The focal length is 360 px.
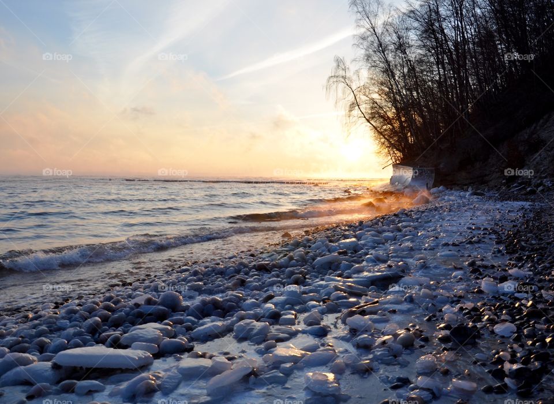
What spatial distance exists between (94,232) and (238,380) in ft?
30.7

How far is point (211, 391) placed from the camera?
2131 millimetres

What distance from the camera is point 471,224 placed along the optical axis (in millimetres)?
7102

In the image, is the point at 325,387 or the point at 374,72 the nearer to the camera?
the point at 325,387

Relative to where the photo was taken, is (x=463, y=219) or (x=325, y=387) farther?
(x=463, y=219)

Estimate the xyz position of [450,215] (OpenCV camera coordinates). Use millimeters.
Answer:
(4275, 333, 8742)

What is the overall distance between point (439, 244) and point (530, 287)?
7.74ft

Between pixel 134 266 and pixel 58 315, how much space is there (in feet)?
10.3

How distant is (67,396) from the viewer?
2.22 metres

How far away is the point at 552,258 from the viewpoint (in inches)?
161

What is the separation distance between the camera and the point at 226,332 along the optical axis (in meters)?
3.16

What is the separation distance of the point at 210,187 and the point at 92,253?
29721 millimetres

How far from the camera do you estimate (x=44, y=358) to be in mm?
2744

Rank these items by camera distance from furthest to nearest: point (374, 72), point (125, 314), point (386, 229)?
point (374, 72) → point (386, 229) → point (125, 314)

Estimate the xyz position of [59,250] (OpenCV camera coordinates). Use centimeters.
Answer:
(-478, 107, 780)

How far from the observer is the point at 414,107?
70.9ft

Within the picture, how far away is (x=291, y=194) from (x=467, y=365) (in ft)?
79.8

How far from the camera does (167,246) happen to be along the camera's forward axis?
8.78 meters

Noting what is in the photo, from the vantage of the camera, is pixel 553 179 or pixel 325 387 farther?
pixel 553 179

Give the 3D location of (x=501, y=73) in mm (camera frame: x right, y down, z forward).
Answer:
(11224, -6412, 17766)

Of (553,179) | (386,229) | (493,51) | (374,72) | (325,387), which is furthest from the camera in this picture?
(374,72)

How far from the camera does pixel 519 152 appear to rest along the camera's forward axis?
1372cm

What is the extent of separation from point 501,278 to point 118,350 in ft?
12.1
